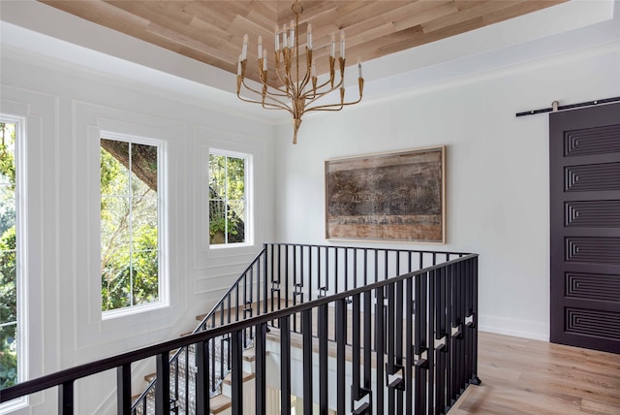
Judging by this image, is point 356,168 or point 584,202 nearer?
point 584,202

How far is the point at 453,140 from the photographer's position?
418cm

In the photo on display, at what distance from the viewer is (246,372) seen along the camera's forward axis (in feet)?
13.4

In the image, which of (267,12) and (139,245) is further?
(139,245)

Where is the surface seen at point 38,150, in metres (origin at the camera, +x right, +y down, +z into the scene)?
(-2.40, -0.50, 3.43)

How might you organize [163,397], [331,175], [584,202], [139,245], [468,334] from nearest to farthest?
[163,397] → [468,334] → [584,202] → [139,245] → [331,175]

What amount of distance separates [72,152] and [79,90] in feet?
1.99

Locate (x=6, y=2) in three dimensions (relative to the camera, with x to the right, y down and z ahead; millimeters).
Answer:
(-2175, -1467, 2773)

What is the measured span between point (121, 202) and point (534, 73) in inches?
172

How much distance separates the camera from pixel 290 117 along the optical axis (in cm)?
560

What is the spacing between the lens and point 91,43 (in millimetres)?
3275

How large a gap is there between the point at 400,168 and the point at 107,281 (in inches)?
135

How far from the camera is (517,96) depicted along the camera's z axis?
379 centimetres

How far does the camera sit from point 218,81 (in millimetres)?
4305

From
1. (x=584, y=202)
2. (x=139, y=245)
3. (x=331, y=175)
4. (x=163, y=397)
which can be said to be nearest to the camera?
(x=163, y=397)

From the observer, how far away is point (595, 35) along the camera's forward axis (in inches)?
124

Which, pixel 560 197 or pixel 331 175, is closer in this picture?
pixel 560 197

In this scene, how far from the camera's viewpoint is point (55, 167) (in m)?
3.53

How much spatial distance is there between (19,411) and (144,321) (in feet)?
4.08

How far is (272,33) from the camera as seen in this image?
3836mm

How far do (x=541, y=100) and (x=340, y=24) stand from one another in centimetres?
202

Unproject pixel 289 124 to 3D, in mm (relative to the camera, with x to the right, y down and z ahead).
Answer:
(-305, -1215, 5680)

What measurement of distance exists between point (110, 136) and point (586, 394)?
4.66m
